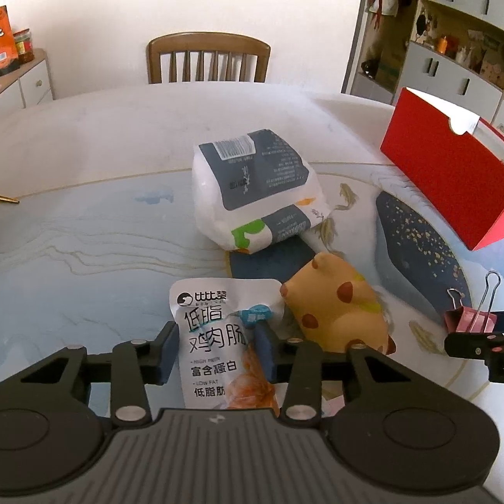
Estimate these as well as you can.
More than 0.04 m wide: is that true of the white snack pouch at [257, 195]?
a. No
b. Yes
b
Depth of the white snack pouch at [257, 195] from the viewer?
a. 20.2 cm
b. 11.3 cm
a
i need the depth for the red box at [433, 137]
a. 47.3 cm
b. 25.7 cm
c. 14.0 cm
b
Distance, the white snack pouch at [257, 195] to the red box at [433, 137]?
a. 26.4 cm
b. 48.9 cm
a
